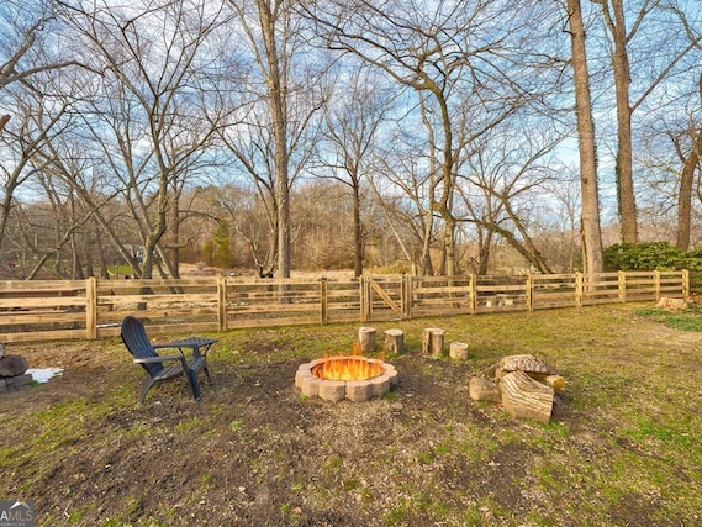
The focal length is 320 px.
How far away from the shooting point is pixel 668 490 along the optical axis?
7.14ft

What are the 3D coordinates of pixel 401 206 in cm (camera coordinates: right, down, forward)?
(298, -332, 1861)

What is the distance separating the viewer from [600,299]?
10615mm

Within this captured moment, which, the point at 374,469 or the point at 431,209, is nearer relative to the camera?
the point at 374,469

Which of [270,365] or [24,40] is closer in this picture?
[270,365]

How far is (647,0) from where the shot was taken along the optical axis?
12.6 metres

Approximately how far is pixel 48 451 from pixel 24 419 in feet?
3.22

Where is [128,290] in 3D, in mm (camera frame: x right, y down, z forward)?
(-9745, 1198, 13969)

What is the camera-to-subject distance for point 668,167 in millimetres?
16982

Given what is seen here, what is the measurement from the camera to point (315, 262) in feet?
100

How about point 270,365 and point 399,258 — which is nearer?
point 270,365

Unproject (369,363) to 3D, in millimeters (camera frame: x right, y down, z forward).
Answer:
(245, 1298, 4125)

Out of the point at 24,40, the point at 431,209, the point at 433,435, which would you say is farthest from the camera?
the point at 431,209

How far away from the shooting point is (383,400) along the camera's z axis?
3527 mm

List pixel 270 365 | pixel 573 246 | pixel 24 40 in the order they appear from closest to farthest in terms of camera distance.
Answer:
pixel 270 365 < pixel 24 40 < pixel 573 246

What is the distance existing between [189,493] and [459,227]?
20667 mm

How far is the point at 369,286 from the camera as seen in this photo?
822cm

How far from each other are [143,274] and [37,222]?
1358cm

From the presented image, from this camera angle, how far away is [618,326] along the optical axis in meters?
7.44

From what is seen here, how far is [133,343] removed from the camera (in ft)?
11.6

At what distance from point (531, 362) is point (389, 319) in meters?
5.04

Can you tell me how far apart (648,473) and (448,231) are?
11.0 metres

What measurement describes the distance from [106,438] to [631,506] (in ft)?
13.2
